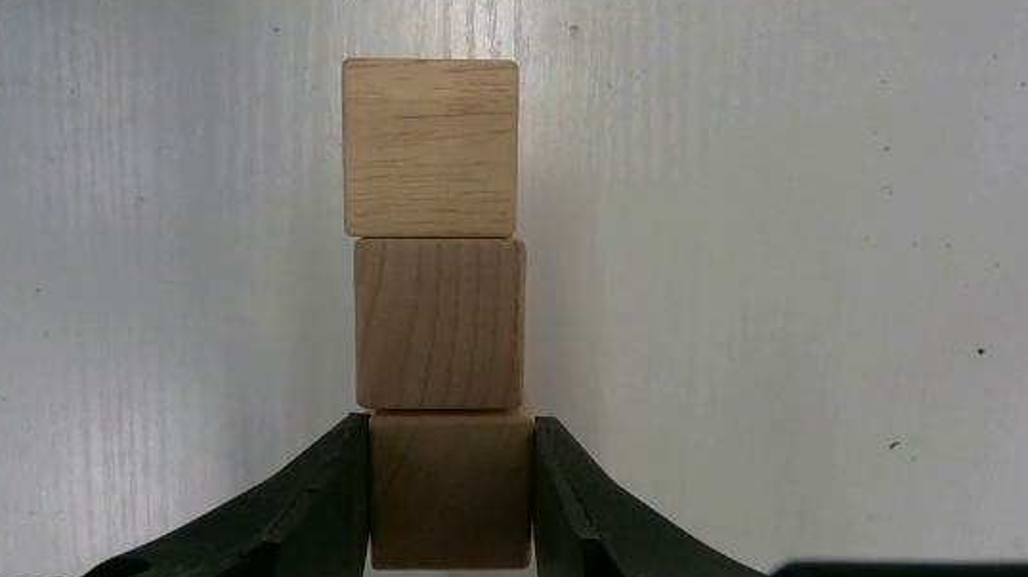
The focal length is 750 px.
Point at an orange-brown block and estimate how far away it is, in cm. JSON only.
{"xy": [453, 470], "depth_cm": 13.6}
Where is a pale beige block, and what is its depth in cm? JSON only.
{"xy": [428, 130], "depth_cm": 12.6}
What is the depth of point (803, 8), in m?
0.166
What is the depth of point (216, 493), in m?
0.180
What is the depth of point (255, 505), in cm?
9.6
